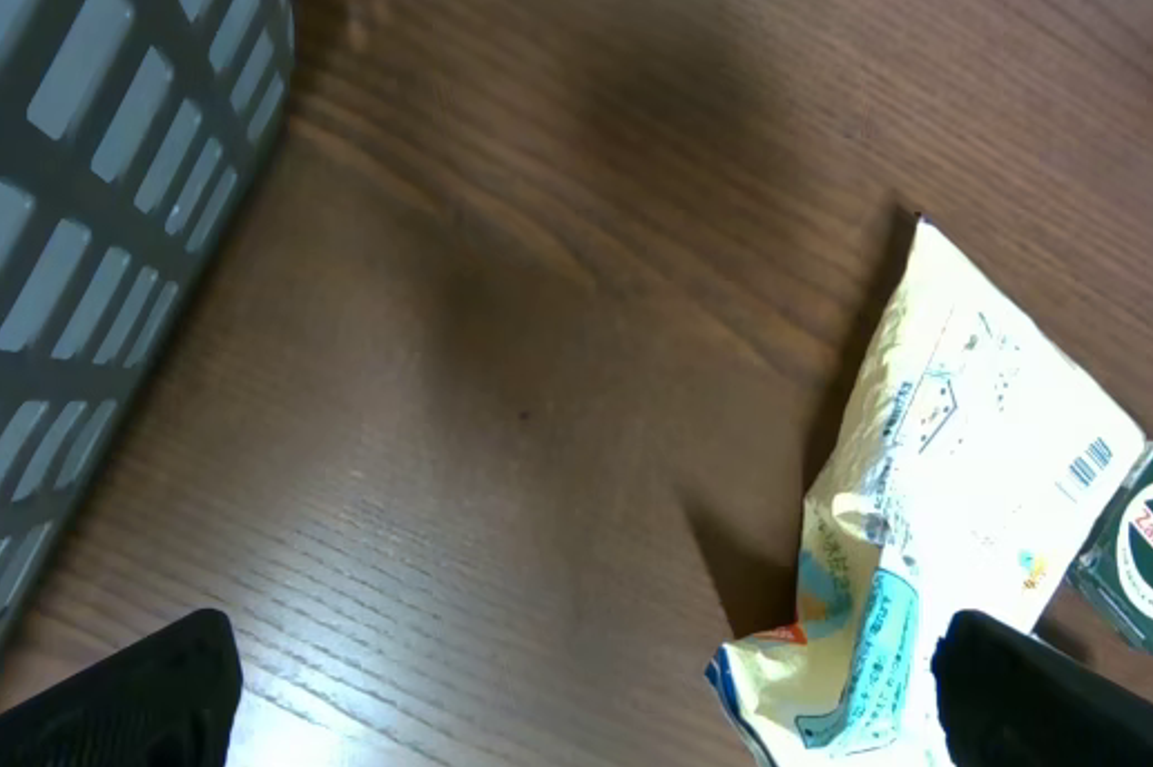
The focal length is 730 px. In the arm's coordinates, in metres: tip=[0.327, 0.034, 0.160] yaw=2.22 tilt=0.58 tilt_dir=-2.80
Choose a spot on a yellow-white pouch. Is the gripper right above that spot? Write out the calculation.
Yellow-white pouch: at (989, 442)
Where the gripper would land: (485, 532)
Error right in the image: about 0.168 m
Error up in the image: about 0.033 m
Image right, in the arm's axes = (cos(yaw), sin(yaw)) = (cos(2.22), sin(2.22)) = (-0.605, 0.797)
Image up, in the arm's axes = (-sin(yaw), cos(yaw)) = (-0.797, -0.605)
Move = error right * image right + error up * image up = 0.168 * (-0.605, 0.797) + 0.033 * (-0.797, -0.605) = (-0.128, 0.114) m
New position = tip + move = (0.327, 0.034) + (-0.128, 0.114) = (0.199, 0.148) m
Length of the move = sqrt((-0.128)^2 + 0.114^2) = 0.171 m
Lined up (within 0.02 m)? 0.171 >= 0.02, so no
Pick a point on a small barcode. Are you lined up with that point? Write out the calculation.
Small barcode: at (1089, 464)
Where the gripper would land: (485, 532)
Error right in the image: about 0.216 m
Error up in the image: about 0.025 m
Image right, in the arm's axes = (cos(yaw), sin(yaw)) = (cos(2.22), sin(2.22)) = (-0.605, 0.797)
Image up, in the arm's axes = (-sin(yaw), cos(yaw)) = (-0.797, -0.605)
Move = error right * image right + error up * image up = 0.216 * (-0.605, 0.797) + 0.025 * (-0.797, -0.605) = (-0.151, 0.157) m
New position = tip + move = (0.327, 0.034) + (-0.151, 0.157) = (0.176, 0.191) m
Length of the move = sqrt((-0.151)^2 + 0.157^2) = 0.218 m
Lined up (within 0.02 m)? 0.218 >= 0.02, so no
